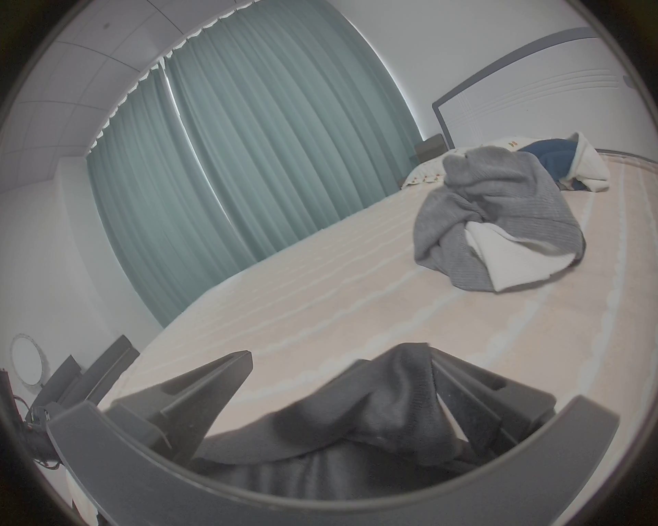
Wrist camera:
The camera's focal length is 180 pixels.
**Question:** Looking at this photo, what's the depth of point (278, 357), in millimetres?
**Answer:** 213

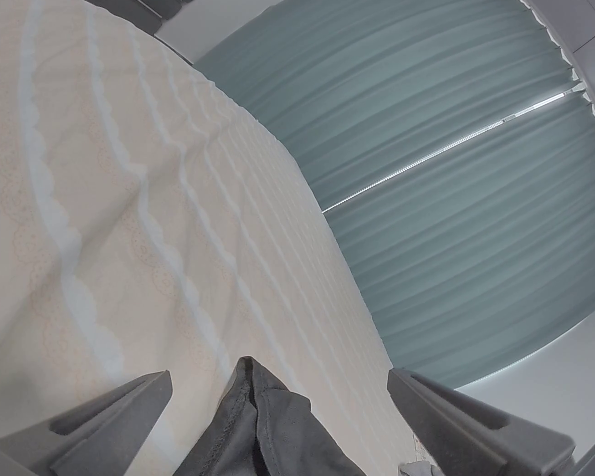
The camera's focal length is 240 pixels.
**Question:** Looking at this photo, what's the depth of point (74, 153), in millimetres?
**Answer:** 115

